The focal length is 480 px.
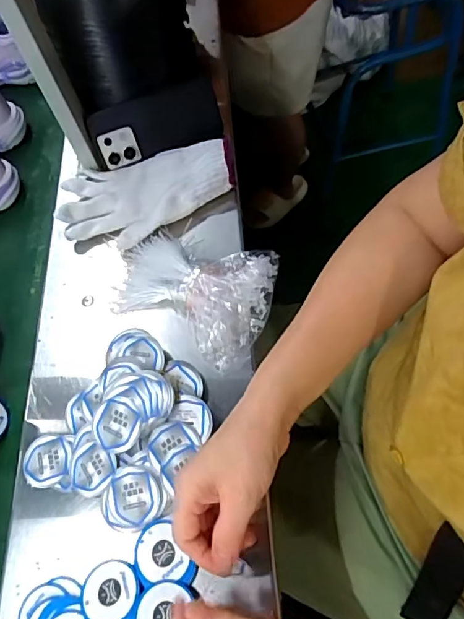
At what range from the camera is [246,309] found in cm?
48.3

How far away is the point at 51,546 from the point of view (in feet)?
1.381

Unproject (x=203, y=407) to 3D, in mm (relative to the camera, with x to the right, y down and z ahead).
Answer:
(-27, 90, 444)

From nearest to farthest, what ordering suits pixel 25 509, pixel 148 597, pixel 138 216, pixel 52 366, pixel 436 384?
pixel 436 384 → pixel 148 597 → pixel 25 509 → pixel 52 366 → pixel 138 216

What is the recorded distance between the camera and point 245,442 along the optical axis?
1.115 ft

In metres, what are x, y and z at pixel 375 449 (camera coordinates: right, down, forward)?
(0.138, 0.137, 0.488)

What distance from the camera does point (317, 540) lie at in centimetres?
50.9

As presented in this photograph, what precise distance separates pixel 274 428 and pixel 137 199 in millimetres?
346

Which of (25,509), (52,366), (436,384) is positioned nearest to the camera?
(436,384)

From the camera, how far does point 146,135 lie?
598 millimetres

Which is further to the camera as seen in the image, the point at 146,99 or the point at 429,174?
the point at 146,99

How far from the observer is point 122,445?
0.431 m

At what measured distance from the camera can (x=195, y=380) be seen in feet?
1.518

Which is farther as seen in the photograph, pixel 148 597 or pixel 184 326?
pixel 184 326

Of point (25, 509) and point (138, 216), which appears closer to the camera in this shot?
point (25, 509)

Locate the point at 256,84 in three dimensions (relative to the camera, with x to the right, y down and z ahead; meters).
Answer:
(0.050, -0.489, 1.034)

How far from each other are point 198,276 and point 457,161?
0.260 m

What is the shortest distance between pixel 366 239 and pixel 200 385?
20.0cm

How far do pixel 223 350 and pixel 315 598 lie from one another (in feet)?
0.963

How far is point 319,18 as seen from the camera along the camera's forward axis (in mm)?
884

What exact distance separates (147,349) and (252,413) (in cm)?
16.2

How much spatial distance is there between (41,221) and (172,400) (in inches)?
13.75

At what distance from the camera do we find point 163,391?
0.439 meters
